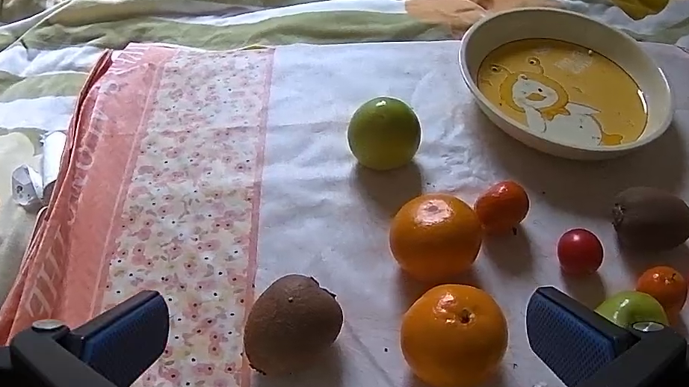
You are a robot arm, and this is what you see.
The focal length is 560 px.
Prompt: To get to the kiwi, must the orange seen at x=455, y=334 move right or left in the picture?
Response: Left

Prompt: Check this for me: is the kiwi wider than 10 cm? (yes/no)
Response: No

